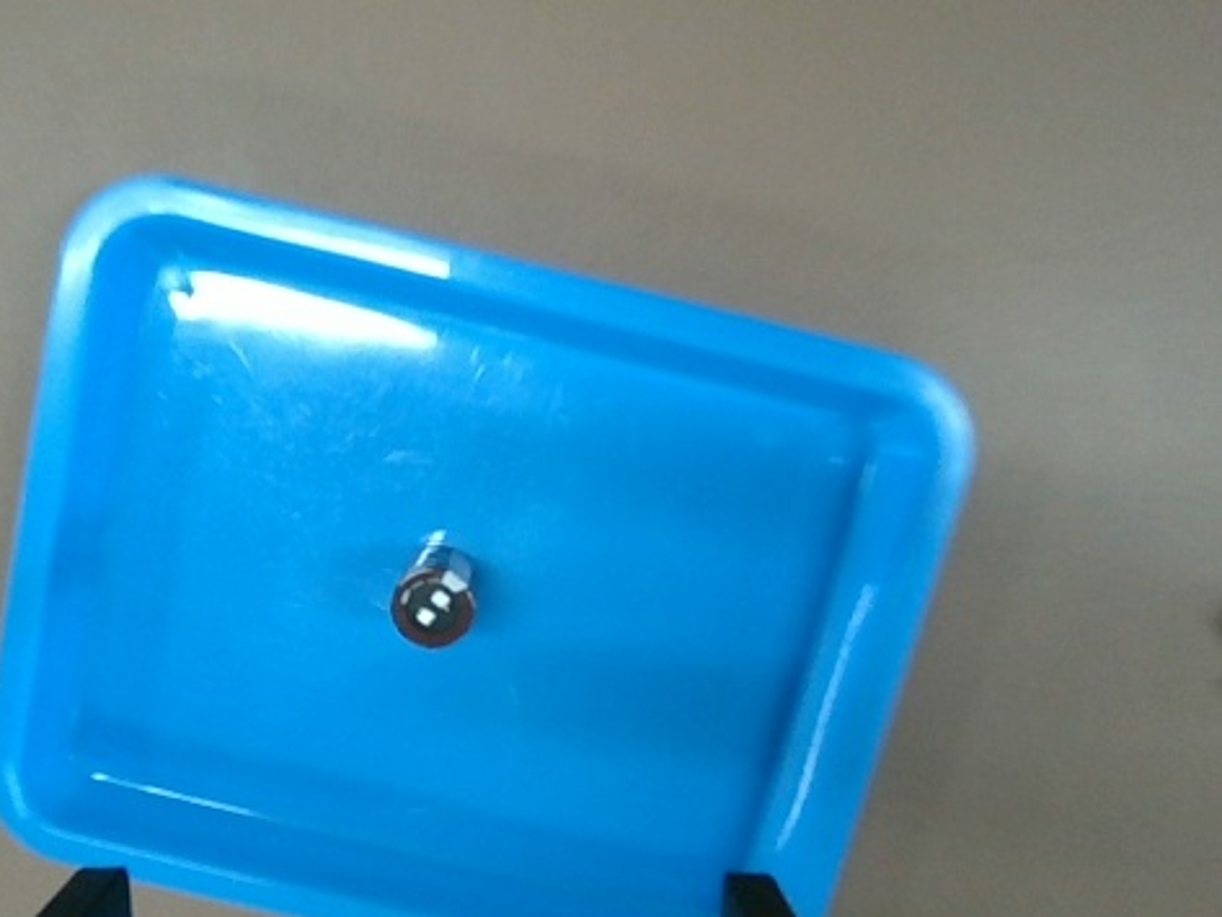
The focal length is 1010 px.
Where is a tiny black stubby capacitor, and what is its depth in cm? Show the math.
Position in the image: (432, 605)
Endpoints: (403, 575), (472, 621)
Span in pixels = sqrt((472 - 403)**2 + (621 - 575)**2) = 83 px
Physical span ~ 2.9 cm
Distance = focal length * physical span / span in pixels = 1010 * 2.9 / 83 = 35.3 cm
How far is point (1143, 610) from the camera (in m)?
0.397
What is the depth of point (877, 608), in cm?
37.5
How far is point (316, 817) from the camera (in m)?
0.416
